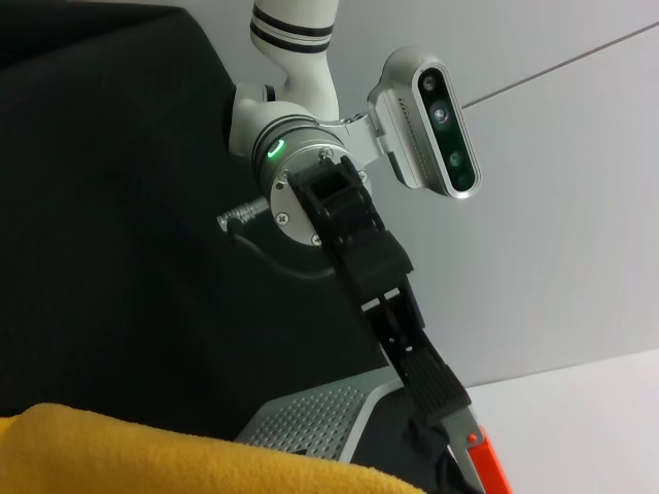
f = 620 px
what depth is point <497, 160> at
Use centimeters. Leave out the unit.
73.2
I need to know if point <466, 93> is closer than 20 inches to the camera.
No.
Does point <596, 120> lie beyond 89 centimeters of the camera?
No.
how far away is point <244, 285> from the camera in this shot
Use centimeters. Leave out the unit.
66.8
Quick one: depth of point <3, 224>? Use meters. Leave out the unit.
0.444
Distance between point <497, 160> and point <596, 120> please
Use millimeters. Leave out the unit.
111
